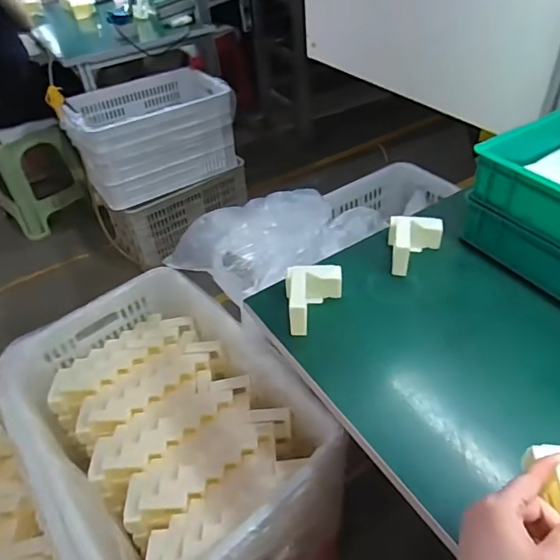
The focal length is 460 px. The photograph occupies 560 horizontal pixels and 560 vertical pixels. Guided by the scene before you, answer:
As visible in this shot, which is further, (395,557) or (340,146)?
(340,146)

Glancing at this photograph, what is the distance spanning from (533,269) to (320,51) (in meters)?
0.872

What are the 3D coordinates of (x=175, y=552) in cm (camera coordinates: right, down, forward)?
(-14.3, 37.3, 64.2)

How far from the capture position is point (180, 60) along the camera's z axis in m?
2.556

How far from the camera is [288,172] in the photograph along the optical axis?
2559 mm

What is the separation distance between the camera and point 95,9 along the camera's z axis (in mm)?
1965

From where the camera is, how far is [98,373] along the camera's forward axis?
2.856 feet

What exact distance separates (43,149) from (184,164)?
72.4 cm

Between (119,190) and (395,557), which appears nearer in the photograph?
(395,557)

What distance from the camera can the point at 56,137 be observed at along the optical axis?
1891 millimetres

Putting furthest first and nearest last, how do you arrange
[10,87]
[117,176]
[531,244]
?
[10,87] → [117,176] → [531,244]

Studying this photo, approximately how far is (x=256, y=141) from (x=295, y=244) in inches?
81.51

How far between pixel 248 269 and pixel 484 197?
1.453 feet

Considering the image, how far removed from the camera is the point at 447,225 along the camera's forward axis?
0.732m

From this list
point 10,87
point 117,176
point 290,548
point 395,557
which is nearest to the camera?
point 290,548

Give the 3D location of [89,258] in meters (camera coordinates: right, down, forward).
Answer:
(-0.846, -0.098, 2.047)

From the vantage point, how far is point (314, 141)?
2.310 meters

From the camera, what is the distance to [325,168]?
236.1 cm

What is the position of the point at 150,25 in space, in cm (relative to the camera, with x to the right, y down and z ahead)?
(-54.2, -106.5, 191.7)

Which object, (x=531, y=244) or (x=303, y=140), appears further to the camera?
(x=303, y=140)

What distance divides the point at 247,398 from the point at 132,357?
0.249 m

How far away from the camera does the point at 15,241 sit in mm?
1998

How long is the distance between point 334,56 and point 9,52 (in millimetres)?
1343
